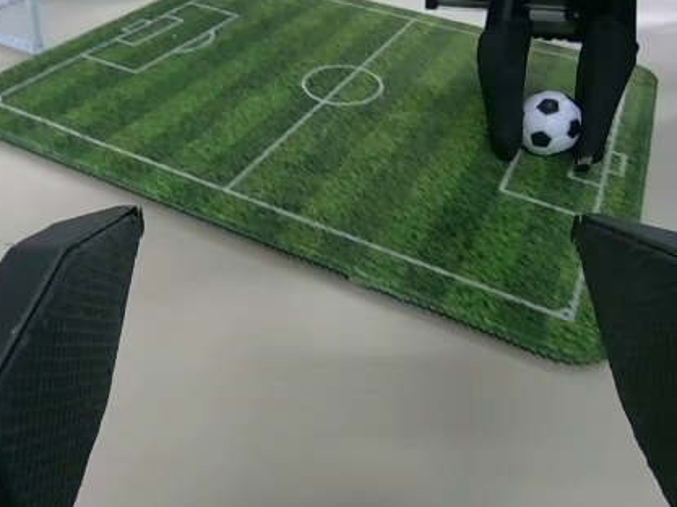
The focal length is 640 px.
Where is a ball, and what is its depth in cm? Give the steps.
Pixel: (549, 112)
Edge pixels: (551, 91), (551, 153)
Apparent size = 153 − 91 = 62 px
Physical size ≈ 2.2 cm
Distance from the camera = focal length × physical size / apparent size = 640 × 2.2 / 62 = 22.7 cm
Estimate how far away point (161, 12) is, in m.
0.316
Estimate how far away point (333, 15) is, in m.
0.324
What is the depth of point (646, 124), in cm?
24.9
